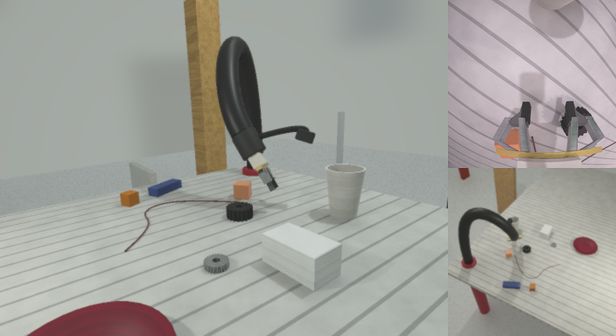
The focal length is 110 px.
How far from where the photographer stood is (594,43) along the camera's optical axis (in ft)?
0.47

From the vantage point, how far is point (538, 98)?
164 mm

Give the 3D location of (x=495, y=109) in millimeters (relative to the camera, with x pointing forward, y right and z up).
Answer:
(165, -60, -41)

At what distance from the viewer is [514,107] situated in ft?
0.54

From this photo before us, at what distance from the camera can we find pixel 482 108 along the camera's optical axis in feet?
0.53

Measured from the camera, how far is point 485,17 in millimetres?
121

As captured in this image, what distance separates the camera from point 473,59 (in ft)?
0.45

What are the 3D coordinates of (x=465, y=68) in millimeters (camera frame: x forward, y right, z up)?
(141, -101, 22)

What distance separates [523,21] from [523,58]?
0.05 m

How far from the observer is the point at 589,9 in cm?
12.3

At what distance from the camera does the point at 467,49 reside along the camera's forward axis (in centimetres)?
13.3

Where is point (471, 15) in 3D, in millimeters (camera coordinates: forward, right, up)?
(117, -91, 95)

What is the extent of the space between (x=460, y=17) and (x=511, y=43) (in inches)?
3.73

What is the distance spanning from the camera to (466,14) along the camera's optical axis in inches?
4.54
